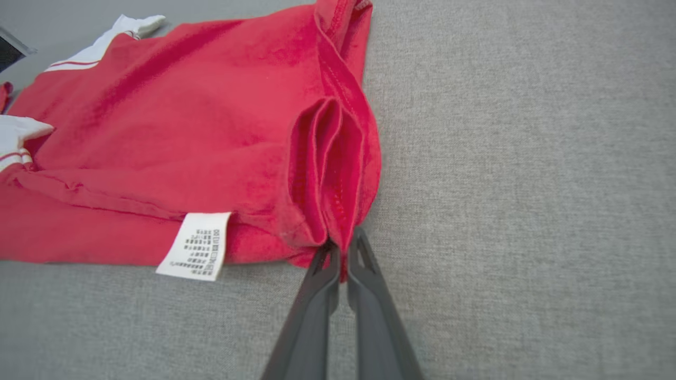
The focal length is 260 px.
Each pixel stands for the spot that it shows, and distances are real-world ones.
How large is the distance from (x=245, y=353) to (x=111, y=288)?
0.321ft

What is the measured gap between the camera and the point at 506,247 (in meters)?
0.117

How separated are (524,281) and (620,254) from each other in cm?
4.3

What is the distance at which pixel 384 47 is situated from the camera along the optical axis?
0.589ft

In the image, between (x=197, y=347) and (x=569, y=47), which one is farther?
(x=569, y=47)

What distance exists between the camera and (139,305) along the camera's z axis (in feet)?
0.467

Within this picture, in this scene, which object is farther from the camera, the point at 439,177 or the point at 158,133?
the point at 158,133

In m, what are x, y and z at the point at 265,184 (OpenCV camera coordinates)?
(-0.037, -0.013, 0.130)

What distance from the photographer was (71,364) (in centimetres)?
13.8

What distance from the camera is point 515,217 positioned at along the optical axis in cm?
12.0

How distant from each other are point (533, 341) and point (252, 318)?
0.123m

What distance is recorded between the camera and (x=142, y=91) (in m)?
0.203

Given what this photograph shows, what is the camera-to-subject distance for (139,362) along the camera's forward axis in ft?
0.430

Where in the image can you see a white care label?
(195, 245)

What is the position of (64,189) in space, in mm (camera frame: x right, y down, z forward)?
(-186, -14, 169)

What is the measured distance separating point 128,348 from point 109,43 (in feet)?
0.967

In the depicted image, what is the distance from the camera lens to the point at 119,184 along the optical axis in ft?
0.506

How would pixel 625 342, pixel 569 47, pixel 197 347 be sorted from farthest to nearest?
pixel 569 47 → pixel 197 347 → pixel 625 342
